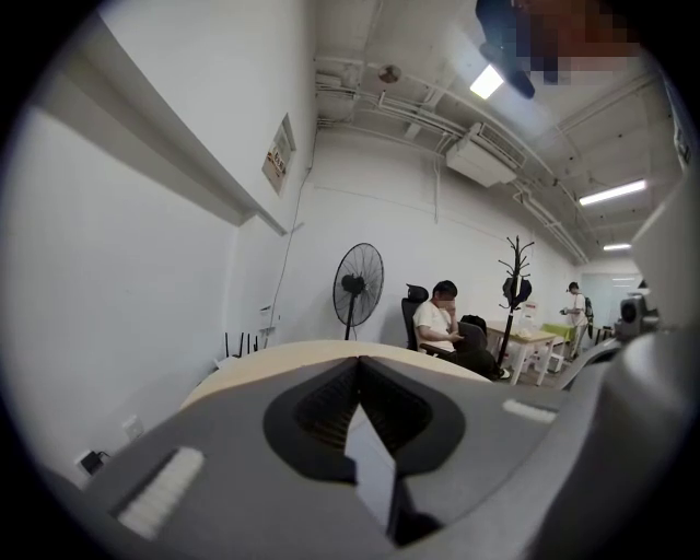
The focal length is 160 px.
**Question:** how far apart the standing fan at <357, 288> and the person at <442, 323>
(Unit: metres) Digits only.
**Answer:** 0.85

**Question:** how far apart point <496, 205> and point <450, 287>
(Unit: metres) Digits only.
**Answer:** 2.26

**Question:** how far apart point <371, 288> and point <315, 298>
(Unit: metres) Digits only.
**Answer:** 0.62

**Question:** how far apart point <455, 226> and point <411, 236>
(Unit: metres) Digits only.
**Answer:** 0.75

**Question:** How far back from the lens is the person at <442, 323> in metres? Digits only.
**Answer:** 1.35

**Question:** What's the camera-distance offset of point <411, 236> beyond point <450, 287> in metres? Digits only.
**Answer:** 0.57

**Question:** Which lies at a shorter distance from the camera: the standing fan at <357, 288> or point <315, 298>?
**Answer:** standing fan at <357, 288>

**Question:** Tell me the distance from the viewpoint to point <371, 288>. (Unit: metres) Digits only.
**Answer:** 1.65

